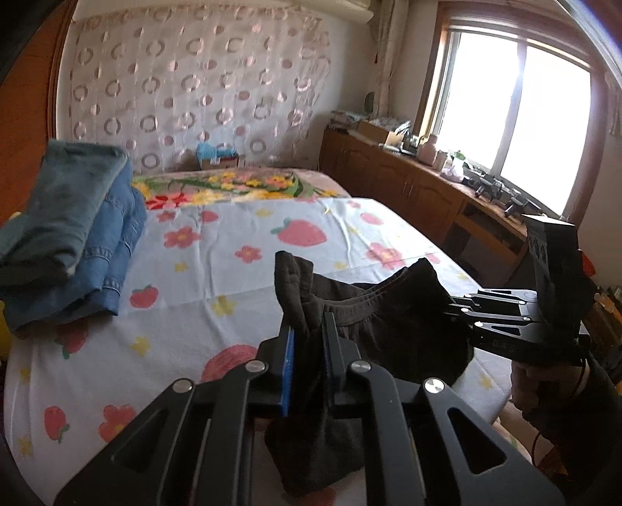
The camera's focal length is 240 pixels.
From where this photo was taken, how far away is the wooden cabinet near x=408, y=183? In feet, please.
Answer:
4.7 ft
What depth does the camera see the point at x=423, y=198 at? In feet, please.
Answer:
4.4 ft
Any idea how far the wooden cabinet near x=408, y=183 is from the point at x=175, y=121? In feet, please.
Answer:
5.9 ft
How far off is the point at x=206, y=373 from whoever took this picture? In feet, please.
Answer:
0.5 ft
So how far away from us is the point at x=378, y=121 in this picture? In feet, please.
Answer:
5.7 ft
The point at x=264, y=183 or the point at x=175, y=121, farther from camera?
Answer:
the point at x=175, y=121
